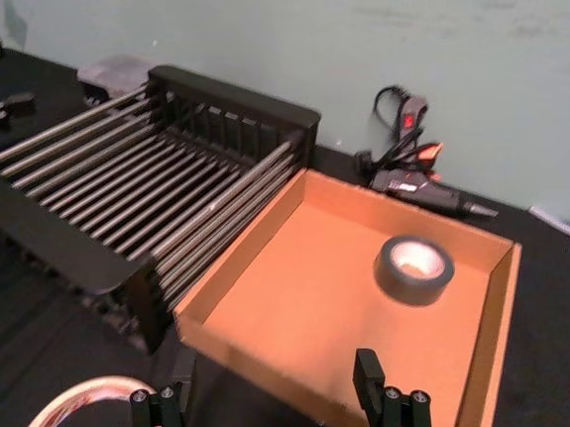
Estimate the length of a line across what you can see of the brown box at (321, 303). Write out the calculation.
Physical size ≈ 20.6 cm
Opposite edges: (212, 265), (502, 366)
Size in pixels = √((502 − 212)² + (366 − 265)²) = 307 px
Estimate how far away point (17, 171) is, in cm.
35.7
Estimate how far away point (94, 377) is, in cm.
27.4
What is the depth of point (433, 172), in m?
0.40
